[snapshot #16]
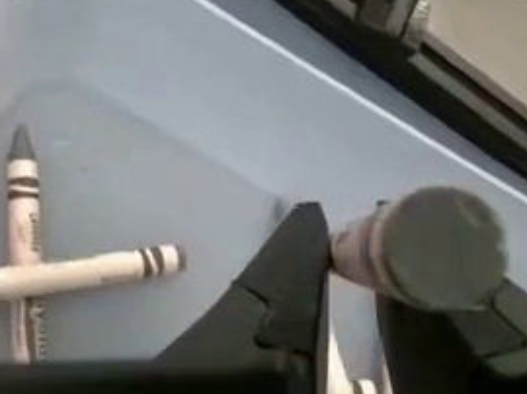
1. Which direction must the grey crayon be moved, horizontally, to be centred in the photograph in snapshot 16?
left
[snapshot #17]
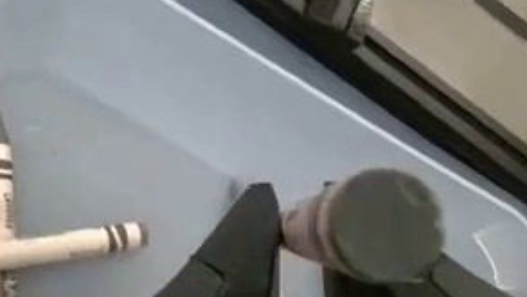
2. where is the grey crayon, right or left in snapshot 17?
right
